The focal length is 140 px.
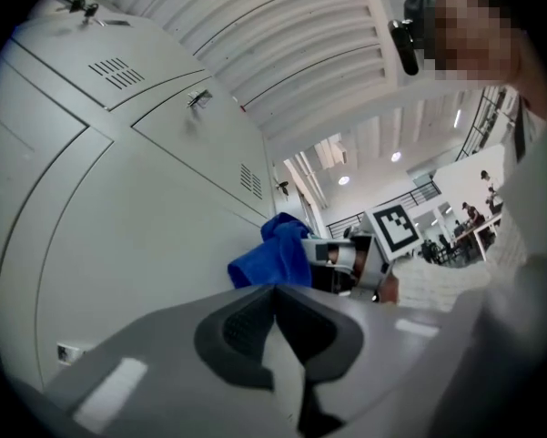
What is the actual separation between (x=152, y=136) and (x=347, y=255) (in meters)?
0.256

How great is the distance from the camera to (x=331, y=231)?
5.619 m

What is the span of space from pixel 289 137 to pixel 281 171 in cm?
110.4

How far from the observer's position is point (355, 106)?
104.1 cm

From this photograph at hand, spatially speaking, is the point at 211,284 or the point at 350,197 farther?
the point at 350,197

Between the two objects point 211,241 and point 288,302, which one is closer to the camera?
point 288,302

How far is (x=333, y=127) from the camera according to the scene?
1.236 m

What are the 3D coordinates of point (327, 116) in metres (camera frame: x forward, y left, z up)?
(1.183, -0.570, 1.073)

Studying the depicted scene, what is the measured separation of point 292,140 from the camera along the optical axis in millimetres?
1361

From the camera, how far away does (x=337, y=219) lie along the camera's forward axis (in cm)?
548.9

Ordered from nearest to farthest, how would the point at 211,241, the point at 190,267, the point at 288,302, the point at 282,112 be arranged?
the point at 288,302 < the point at 190,267 < the point at 211,241 < the point at 282,112

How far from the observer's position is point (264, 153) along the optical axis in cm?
42.8

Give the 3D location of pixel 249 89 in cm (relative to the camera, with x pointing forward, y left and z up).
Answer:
(102.2, 22.1, 126.2)

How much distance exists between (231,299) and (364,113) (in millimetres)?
1806

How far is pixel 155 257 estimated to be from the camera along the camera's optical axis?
0.083 meters

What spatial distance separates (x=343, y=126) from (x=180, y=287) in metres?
1.742

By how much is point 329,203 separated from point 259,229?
6.035m

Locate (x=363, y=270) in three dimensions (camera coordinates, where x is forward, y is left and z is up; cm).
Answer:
(13.0, -9.8, -5.6)

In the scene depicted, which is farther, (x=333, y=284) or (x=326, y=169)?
(x=326, y=169)

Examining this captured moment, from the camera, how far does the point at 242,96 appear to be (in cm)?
107.1

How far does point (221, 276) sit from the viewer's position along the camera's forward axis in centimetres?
13.2

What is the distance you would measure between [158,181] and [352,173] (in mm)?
6322

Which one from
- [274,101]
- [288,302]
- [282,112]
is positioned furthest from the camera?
[282,112]
